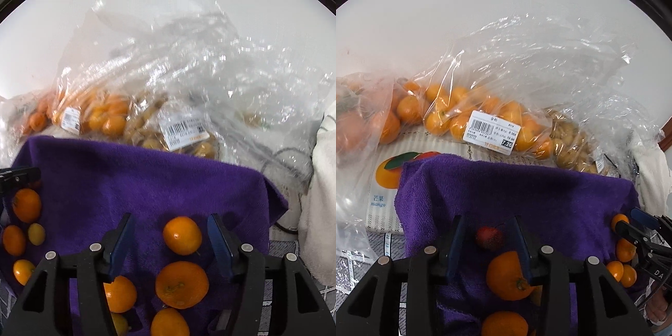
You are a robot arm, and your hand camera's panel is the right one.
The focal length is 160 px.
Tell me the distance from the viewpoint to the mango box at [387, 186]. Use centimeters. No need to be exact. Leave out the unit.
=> 14
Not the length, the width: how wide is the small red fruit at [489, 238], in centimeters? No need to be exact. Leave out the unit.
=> 2
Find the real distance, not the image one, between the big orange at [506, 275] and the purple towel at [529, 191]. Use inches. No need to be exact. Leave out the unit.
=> 3
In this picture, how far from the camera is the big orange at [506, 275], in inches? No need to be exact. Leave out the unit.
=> 4
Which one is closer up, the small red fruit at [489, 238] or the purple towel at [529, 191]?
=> small red fruit
